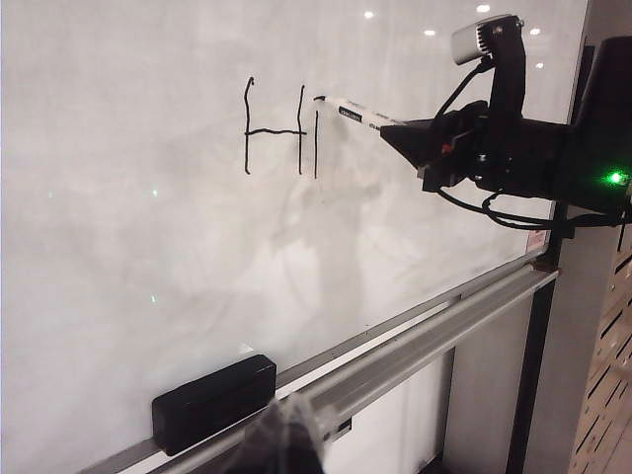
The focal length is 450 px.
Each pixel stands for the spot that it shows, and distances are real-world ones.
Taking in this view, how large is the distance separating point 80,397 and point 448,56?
0.570m

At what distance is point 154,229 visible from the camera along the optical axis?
367 millimetres

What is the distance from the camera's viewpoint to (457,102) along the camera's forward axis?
63.8 cm

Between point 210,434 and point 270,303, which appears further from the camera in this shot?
point 270,303

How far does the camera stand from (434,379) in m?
1.455

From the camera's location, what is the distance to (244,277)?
17.59 inches

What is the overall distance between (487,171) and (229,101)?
0.221 metres

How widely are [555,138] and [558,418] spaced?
119.6 cm

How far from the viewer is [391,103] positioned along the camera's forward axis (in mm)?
541

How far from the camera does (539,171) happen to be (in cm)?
32.5

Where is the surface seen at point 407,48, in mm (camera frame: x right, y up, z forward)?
(99, 226, 537)

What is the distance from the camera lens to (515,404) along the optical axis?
132.2 centimetres

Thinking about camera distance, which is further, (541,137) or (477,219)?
(477,219)

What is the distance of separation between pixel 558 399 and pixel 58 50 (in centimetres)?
137.2

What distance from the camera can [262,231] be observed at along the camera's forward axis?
0.447 meters

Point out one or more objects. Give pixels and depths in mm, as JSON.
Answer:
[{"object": "eraser", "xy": [212, 400], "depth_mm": 424}, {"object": "whiteboard", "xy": [149, 248], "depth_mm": 367}]

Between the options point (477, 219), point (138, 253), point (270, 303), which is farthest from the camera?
point (477, 219)

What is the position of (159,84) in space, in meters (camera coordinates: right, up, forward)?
(-0.124, 0.116, 0.340)
